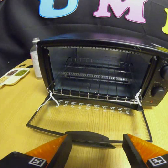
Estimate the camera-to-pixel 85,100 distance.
302 mm
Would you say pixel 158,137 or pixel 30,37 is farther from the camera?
Pixel 30,37
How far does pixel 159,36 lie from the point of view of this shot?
546 mm
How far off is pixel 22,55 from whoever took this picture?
721 mm
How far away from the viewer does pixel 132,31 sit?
570 mm
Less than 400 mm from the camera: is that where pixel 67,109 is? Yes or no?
Yes
